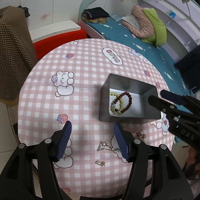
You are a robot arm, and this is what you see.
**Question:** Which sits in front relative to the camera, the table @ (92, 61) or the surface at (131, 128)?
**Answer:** the surface at (131, 128)

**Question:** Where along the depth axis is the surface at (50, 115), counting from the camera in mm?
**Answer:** 197 mm

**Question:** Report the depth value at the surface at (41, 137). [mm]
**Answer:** 173 mm

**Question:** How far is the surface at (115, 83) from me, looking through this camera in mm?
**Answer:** 232 mm

